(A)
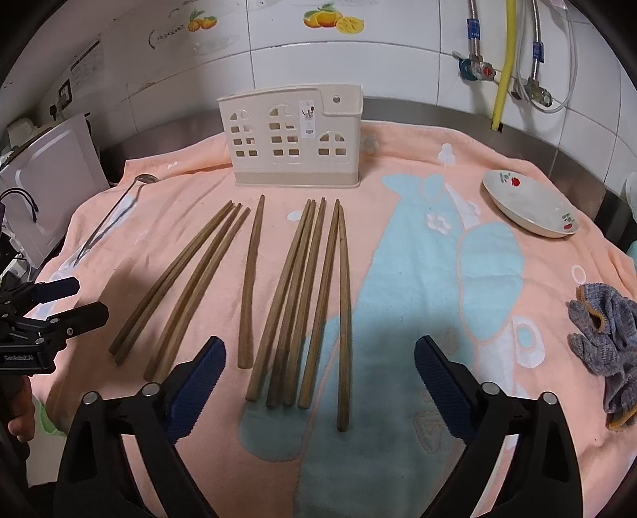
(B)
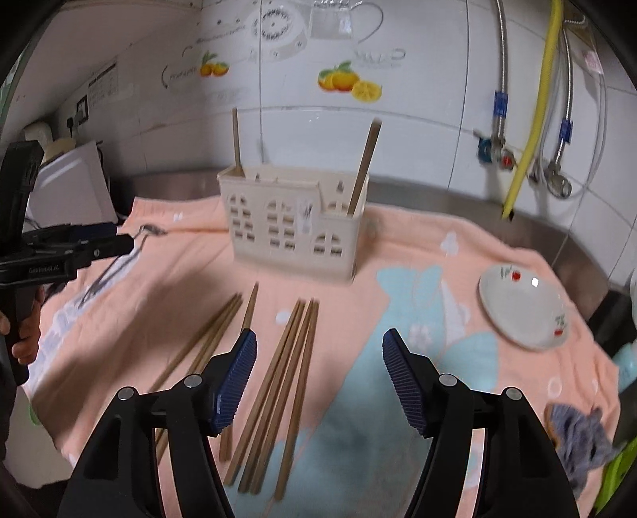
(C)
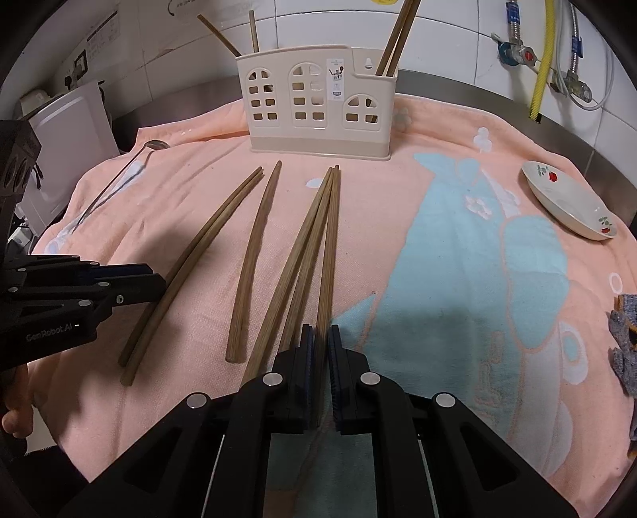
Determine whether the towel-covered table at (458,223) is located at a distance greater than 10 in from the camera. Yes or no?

No.

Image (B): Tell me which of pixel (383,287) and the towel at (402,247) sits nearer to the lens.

Pixel (383,287).

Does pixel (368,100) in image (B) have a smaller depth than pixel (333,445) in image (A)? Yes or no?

No.

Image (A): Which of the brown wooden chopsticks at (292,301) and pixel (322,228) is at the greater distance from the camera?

Pixel (322,228).

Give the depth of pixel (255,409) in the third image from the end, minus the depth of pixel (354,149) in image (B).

-8.8 in.

